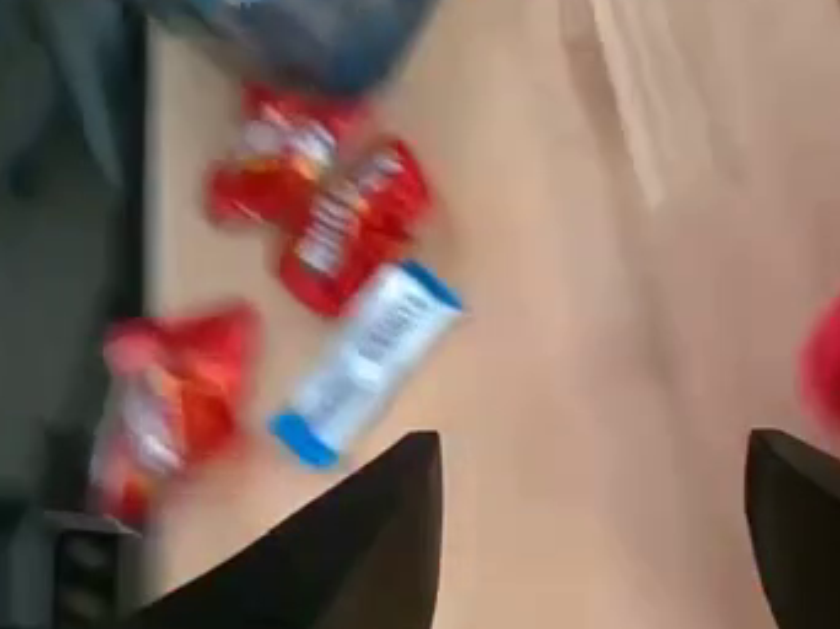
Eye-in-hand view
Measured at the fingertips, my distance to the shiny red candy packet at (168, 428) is 266mm.
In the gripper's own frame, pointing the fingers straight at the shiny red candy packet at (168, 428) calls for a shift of 159mm left and 97mm down.
